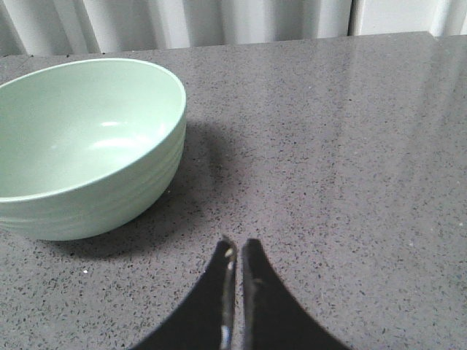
The off-center distance of the bowl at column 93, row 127 from the gripper centerline is 15cm to the left.
Along where the gripper points, the separation between its tips and the bowl is 28cm.
